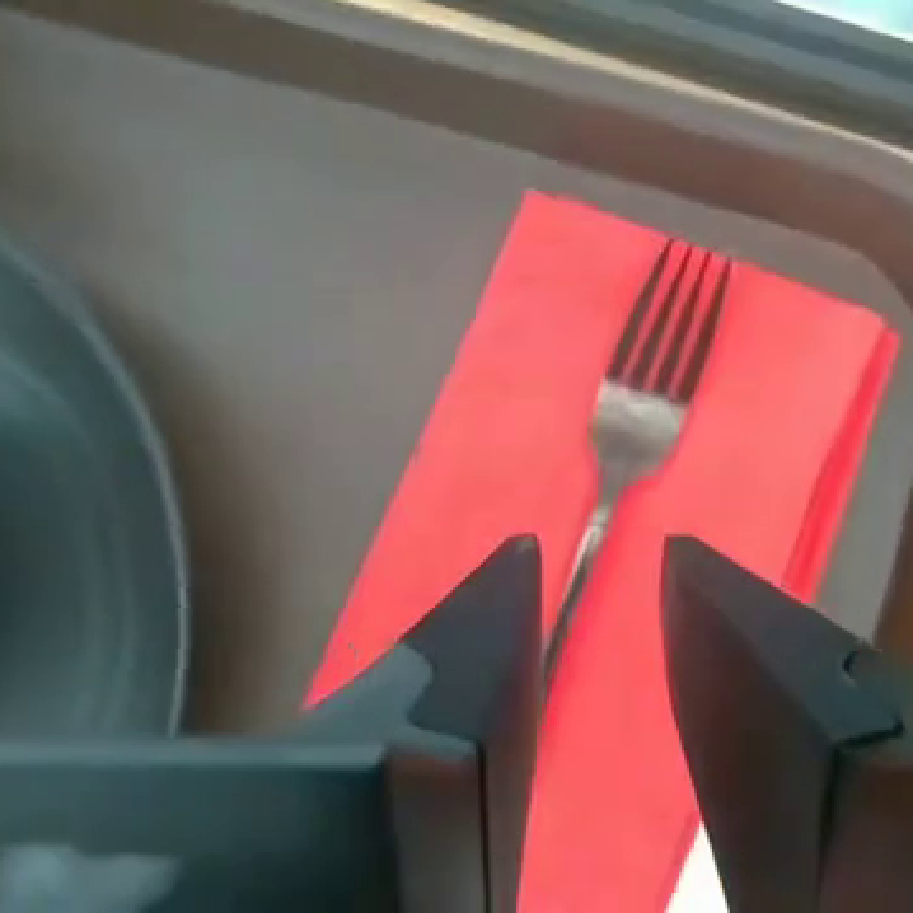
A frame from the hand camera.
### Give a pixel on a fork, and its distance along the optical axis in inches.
(631, 433), 9.4 inches

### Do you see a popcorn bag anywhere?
No

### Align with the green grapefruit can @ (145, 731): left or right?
The camera can't see the green grapefruit can from here.

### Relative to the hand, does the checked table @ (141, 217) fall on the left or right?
I can't find the checked table in this picture.

